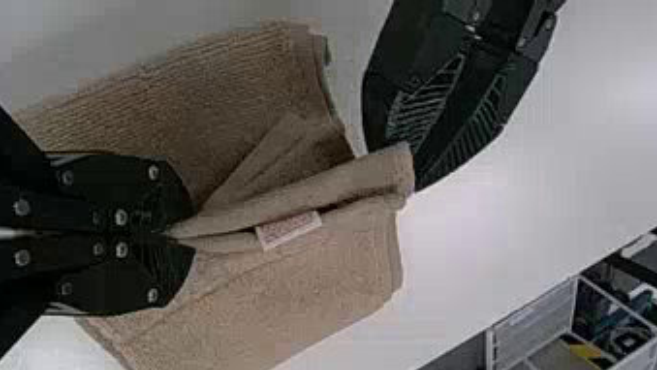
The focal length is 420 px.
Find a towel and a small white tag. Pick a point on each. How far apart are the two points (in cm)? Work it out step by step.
Towel: pixel (268, 165), depth: about 21.1 cm
Small white tag: pixel (276, 233), depth: about 17.7 cm
Gap across the image: about 3.5 cm
Depth gap = 21.1 - 17.7 = 3.4 cm
Total distance = sqrt(gap across the image^2 + depth gap^2) = sqrt(3.5^2 + 3.4^2) = 4.9 cm
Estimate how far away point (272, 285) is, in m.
0.254
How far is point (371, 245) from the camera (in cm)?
27.3
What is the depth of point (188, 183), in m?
0.229
